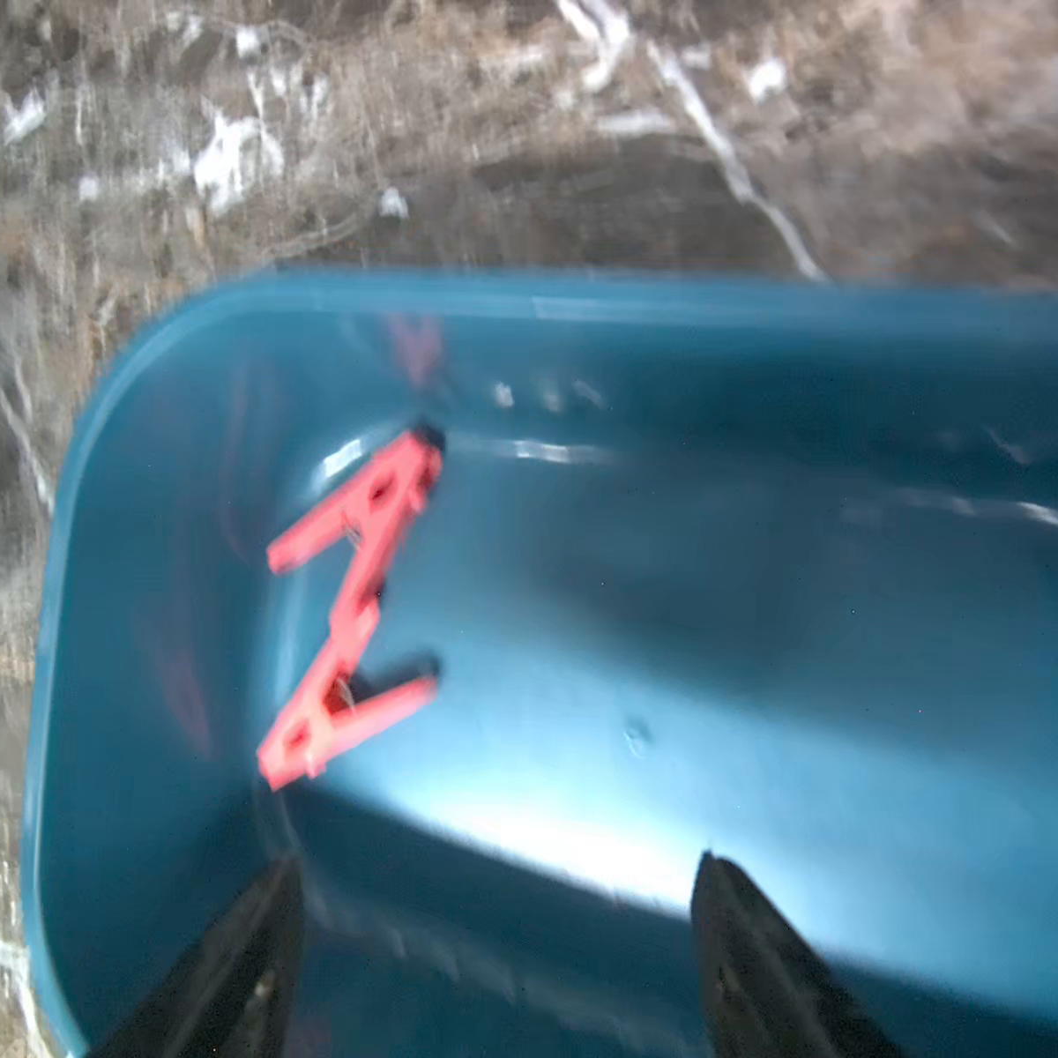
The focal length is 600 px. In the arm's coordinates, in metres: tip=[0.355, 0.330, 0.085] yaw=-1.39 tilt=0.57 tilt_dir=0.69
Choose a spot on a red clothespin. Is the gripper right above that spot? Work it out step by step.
Red clothespin: pixel (368, 512)
Going straight down, the gripper lands at: (569, 758)
Error right in the image ≈ -0.052 m
Error up in the image ≈ 0.060 m
Image right, in the arm's axes = (cos(yaw), sin(yaw)) = (cos(-1.39), sin(-1.39)) = (0.180, -0.984)
Image up, in the arm's axes = (-sin(yaw), cos(yaw)) = (0.984, 0.180)
Move = error right × image right + error up × image up = -0.052 × (0.180, -0.984) + 0.060 × (0.984, 0.180) = (0.050, 0.062) m
Target = tip + move = (0.355, 0.330) + (0.050, 0.062) = (0.405, 0.392) m
Distance to move = √(0.050² + 0.062²) = 0.080 m
Lined up (within 0.02 m)? 0.080 ≥ 0.02, so no
